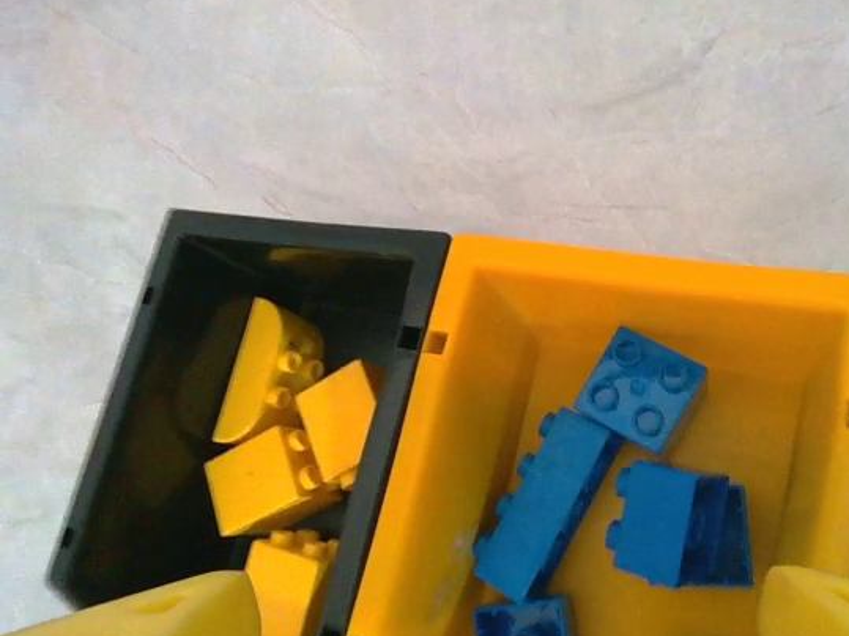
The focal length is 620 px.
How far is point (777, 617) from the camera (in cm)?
8.8
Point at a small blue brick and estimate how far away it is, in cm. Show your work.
Pixel: (681, 536)
Edge pixels: (673, 588), (694, 474)
Size in the image = √((694 - 673)² + (588 - 474)²) = 116 px
Real size ≈ 3.2 cm
Depth = focal length · real size / size in the image = 620 · 3.2 / 116 = 17.1 cm
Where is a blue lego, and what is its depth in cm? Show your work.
Pixel: (641, 391)
Edge pixels: (597, 363), (687, 415)
Size in the image = √((687 - 597)² + (415 - 363)²) = 104 px
Real size ≈ 3.3 cm
Depth = focal length · real size / size in the image = 620 · 3.3 / 104 = 19.7 cm
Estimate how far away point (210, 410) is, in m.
0.26
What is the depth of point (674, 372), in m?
0.19
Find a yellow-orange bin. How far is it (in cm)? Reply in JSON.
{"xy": [793, 343], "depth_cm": 17.6}
